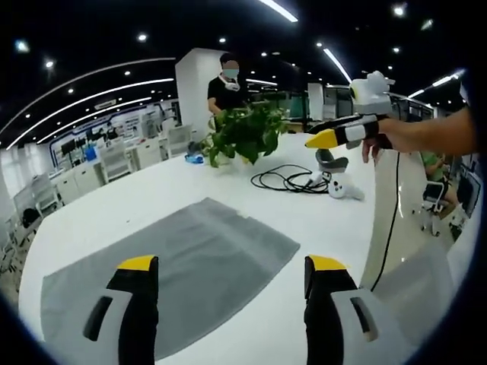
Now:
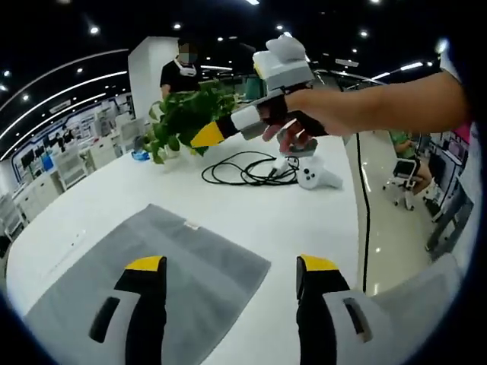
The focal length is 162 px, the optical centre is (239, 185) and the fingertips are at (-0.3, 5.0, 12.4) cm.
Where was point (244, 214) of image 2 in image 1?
[284, 211]
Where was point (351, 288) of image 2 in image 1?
[358, 287]
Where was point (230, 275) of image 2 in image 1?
[269, 250]
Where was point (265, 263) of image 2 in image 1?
[296, 244]
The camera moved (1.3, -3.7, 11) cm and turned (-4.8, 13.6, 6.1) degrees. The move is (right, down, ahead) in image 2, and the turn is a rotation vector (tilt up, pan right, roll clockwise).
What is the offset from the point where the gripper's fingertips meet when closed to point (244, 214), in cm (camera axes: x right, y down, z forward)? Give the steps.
Match in image 1: (284, 211)
Lens distortion: small
With the camera's turn undone = (284, 211) rotated by (4.8, -13.6, -6.1) degrees = (246, 194)
Disparity in y = 194 - 214 = -20 px
Pixels from centre = 194 - 185 = 9 px
Depth = (focal length × move down - pixels from centre × move ahead) / disparity = (162 × (-3.7) - 9 × 11) / (-20) = (-599.4 - 99) / (-20) = -698.4 / (-20) = 34.9 cm
Right of the camera = (x - centre x) × depth / focal length = (244 - 239) × 34.9 / 162 = 1.1 cm
Down from the camera = (y - centre y) × depth / focal length = (214 - 185) × 34.9 / 162 = 6.2 cm
Offset = (right, down, depth) - fingertips = (1.1, 6.2, 34.9) - (-0.3, 5.0, 12.4) = (1.4, 1.2, 22.5) cm
Is that point where the fingertips would close? no
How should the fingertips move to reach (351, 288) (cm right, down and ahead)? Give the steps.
Match in image 1: (358, 287)
Lens distortion: too large to triangulate
Estimated depth ≈ 17.2 cm
Right of the camera ≈ 18.0 cm
Down from the camera ≈ 16.5 cm
Offset = (right, down, depth) - fingertips = (18.0, 16.5, 17.2) - (-0.3, 5.0, 12.4) = (18.3, 11.5, 4.8) cm
Is that point where the fingertips would close? no
